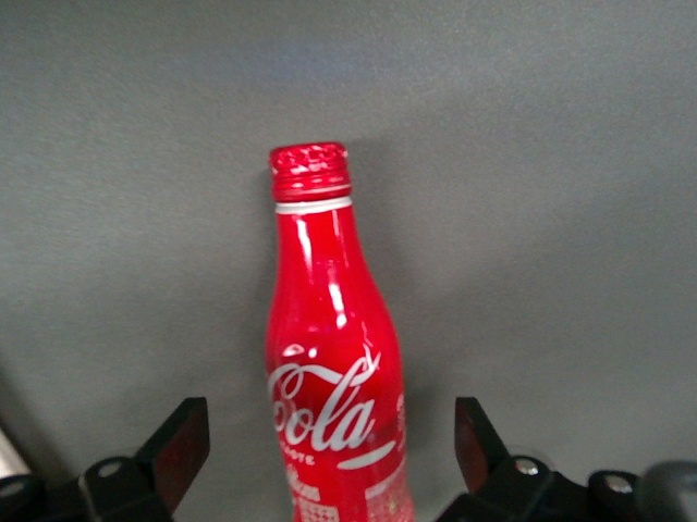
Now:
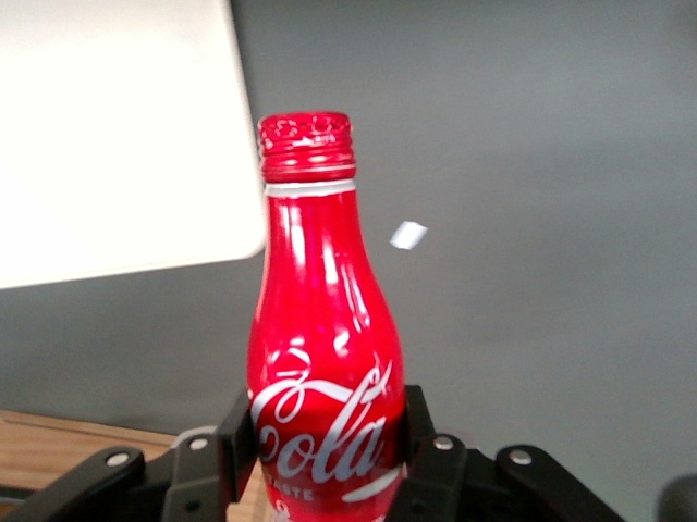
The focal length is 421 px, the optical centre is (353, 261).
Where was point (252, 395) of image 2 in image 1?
on the gripper
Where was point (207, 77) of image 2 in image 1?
out of view
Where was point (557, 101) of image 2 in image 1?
[591, 94]
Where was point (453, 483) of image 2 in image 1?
on the gripper
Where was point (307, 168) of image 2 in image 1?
moved
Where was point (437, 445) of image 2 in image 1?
on the gripper
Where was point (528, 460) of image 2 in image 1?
on the gripper
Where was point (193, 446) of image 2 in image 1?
on the gripper
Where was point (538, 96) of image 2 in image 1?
[545, 93]
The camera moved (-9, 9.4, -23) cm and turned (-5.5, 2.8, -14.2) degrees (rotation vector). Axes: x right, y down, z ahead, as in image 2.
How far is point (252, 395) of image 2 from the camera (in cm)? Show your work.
In image 1: it moves with the camera, so can't triangulate
Depth: about 12.4 cm
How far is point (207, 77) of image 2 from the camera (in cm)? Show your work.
In image 1: out of view, so can't triangulate
Depth: about 36.9 cm
